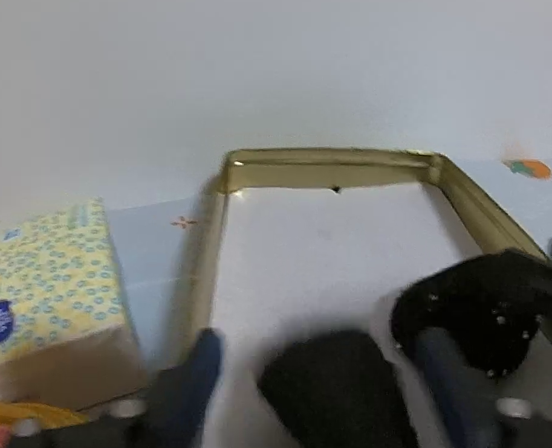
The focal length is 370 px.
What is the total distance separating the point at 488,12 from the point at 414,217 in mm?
258

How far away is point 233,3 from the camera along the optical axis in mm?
265

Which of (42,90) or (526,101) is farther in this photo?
(526,101)

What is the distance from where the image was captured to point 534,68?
0.37 metres

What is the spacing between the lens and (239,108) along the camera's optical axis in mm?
323

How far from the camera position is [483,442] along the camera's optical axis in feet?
0.20

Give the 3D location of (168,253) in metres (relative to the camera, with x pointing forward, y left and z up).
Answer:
(0.308, 0.092, -0.025)

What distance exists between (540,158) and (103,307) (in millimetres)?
602

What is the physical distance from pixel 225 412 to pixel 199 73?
257 mm

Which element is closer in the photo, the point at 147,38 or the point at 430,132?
the point at 147,38

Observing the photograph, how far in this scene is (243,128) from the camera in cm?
33.6

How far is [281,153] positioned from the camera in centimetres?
34.7

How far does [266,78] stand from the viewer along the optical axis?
31.4 centimetres

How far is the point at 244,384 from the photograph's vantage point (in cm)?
18.9

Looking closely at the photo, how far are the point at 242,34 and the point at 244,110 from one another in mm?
71

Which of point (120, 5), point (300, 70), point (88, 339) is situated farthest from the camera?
point (300, 70)

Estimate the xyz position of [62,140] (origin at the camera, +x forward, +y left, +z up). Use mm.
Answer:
(284, 190, 73)

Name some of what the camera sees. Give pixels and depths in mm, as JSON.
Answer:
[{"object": "gold tray", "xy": [476, 206], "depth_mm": 280}]
